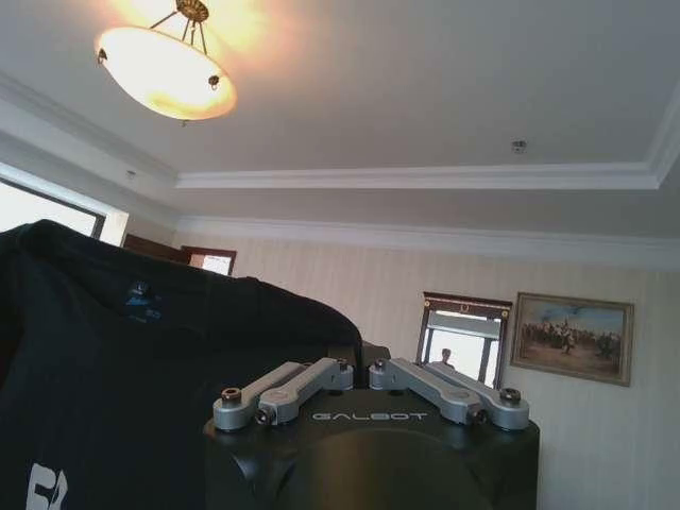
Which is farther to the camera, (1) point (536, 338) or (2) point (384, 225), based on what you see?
(2) point (384, 225)

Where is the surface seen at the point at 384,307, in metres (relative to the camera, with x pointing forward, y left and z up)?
(3.904, -0.466, -0.467)

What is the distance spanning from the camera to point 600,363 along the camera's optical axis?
3022 mm

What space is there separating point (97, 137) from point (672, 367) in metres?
4.616

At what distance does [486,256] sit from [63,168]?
13.480 ft

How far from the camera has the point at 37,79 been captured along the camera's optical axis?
2.723 meters

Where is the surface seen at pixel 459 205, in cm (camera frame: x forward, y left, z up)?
(316.9, -95.4, 39.7)

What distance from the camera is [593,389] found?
301.0 cm

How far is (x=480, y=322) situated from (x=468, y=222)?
33.05 inches

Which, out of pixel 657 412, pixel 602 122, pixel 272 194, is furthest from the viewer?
pixel 272 194

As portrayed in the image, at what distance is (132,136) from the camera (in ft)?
11.055

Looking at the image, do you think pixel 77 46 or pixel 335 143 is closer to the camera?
pixel 77 46

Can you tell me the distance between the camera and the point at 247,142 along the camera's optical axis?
3.093 metres

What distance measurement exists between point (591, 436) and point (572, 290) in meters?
1.061

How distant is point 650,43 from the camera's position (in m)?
1.533

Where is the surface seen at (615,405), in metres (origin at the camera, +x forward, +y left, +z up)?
(2.928, -2.001, -1.051)

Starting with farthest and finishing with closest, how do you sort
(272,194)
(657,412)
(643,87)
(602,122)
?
1. (272,194)
2. (657,412)
3. (602,122)
4. (643,87)

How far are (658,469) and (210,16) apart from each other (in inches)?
148.66

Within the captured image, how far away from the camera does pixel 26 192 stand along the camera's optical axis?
436.9cm

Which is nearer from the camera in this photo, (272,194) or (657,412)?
(657,412)

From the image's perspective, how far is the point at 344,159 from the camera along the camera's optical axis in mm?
3064

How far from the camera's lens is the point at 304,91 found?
2.295 m

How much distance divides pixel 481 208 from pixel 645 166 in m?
1.043
